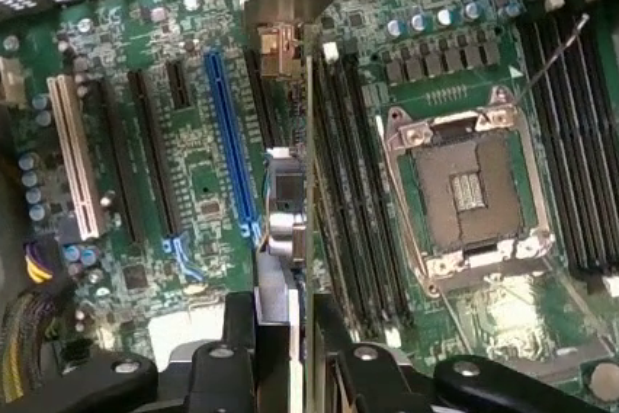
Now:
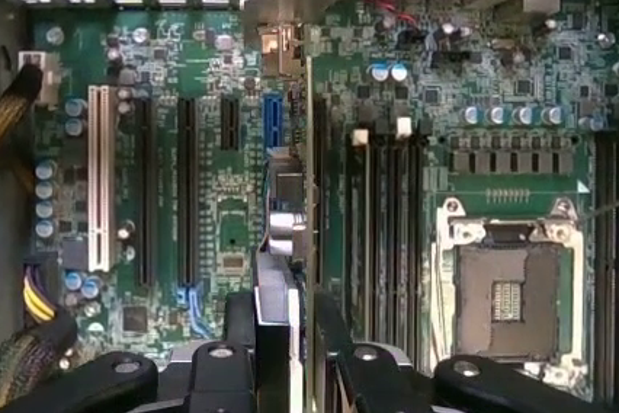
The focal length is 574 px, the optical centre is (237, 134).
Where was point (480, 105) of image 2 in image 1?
[402, 18]
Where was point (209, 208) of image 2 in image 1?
[179, 165]
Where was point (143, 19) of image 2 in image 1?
[84, 11]
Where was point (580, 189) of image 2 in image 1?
[513, 74]
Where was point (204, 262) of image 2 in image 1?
[184, 214]
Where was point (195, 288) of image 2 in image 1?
[179, 237]
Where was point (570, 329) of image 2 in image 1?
[532, 204]
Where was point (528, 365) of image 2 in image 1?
[500, 245]
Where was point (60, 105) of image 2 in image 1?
[28, 102]
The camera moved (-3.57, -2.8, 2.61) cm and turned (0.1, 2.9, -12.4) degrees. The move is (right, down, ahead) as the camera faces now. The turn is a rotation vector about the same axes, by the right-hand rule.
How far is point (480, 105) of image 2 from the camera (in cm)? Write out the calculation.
Match in image 1: (402, 18)
Lens distortion: small
With the camera's turn undone = (402, 18) rotated by (-0.1, -2.9, 12.4) degrees = (392, 55)
Shift in x = 392 - 480 = -88 px
Pixels from centre = 392 - 237 = 155 px
Depth = (focal length * move right - pixels from centre * move ahead) / shift = (574 * (-3.57) - 155 * 2.61) / (-88) = (-2049.18 - 404.55) / (-88) = -2453.73 / (-88) = 27.9 cm
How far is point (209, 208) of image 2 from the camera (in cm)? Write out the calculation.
Match in image 1: (179, 165)
Lens distortion: small
With the camera's turn undone = (179, 165) rotated by (-0.1, -2.9, 12.4) degrees = (144, 150)
Shift in x = 144 - 209 = -65 px
Pixels from centre = 144 - 237 = -93 px
Depth = (focal length * move right - pixels from centre * move ahead) / shift = (574 * (-3.57) - (-93) * 2.61) / (-65) = (-2049.18 - (-242.73)) / (-65) = -1806.45 / (-65) = 27.8 cm
